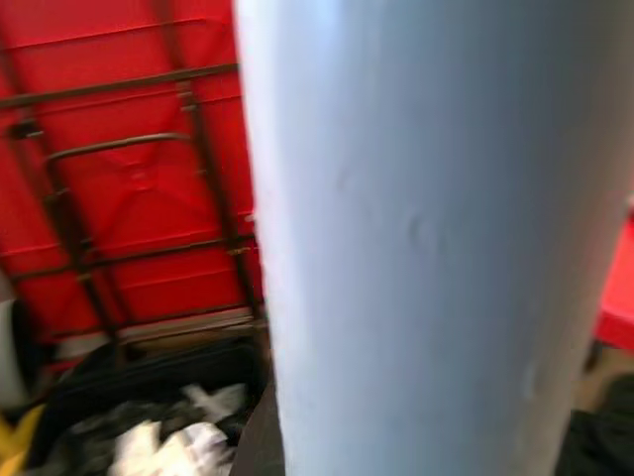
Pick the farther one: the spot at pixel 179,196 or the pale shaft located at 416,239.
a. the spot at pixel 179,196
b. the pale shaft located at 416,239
a.
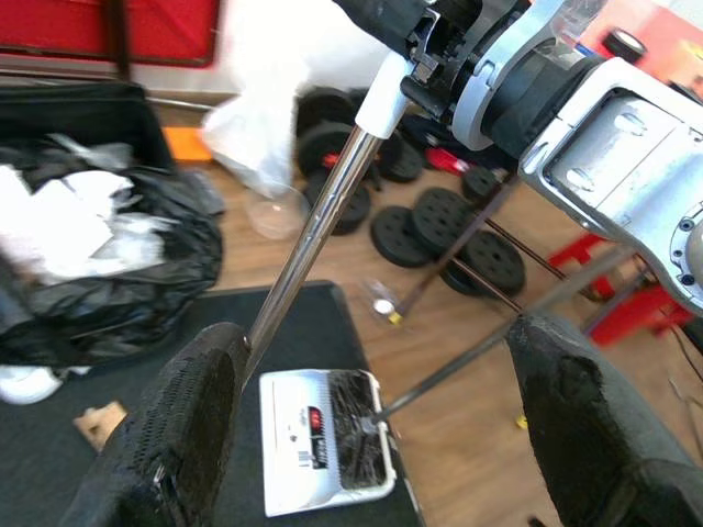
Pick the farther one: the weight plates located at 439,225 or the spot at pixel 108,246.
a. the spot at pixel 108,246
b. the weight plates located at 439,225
b.
